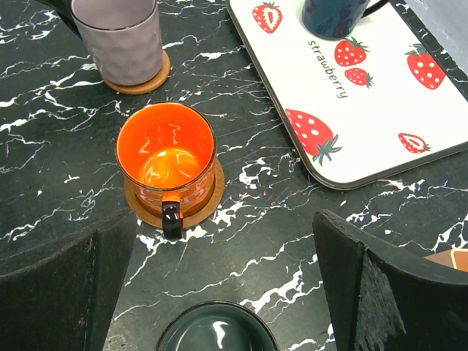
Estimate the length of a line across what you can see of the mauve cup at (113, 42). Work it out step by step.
Real size ≈ 8.2 cm
Opposite edges: (84, 42), (161, 42)
Size in pixels = 161 - 84 = 77 px
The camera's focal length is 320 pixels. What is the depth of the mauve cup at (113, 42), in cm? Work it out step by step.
Depth = focal length · real size / size in pixels = 320 · 8.2 / 77 = 34.1 cm
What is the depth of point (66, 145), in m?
0.366
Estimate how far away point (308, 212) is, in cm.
36.3
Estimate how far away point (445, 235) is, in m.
0.369
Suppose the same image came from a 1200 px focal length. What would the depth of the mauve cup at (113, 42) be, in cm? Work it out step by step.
Depth = focal length · real size / size in pixels = 1200 · 8.2 / 77 = 127.8 cm
